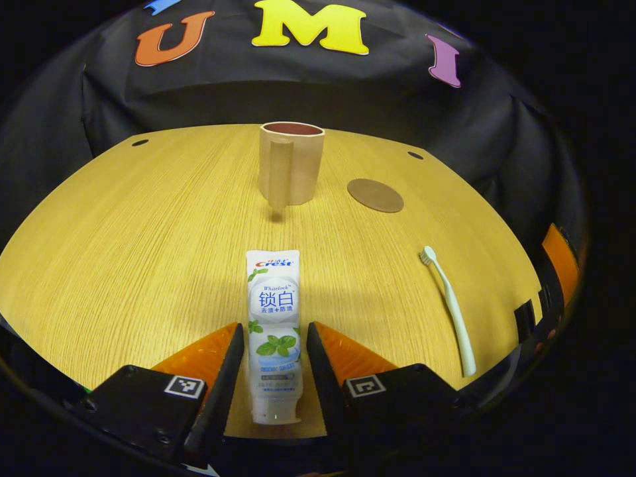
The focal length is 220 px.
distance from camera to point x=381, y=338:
16.1 cm.
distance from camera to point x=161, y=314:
13.0 cm.
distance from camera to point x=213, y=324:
14.0 cm.
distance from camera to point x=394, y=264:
22.6 cm.
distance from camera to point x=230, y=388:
7.9 cm.
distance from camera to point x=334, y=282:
19.4 cm.
